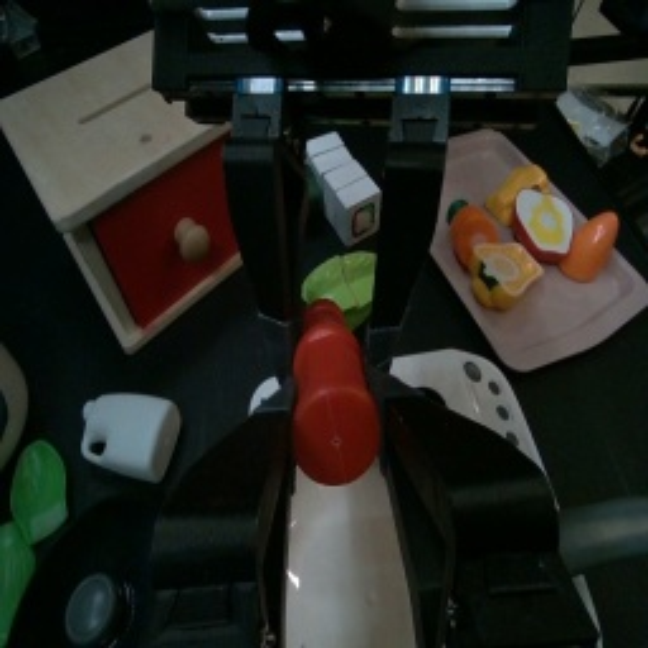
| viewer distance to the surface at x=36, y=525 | 26.0 cm |
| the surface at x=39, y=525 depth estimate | 26.0 cm |
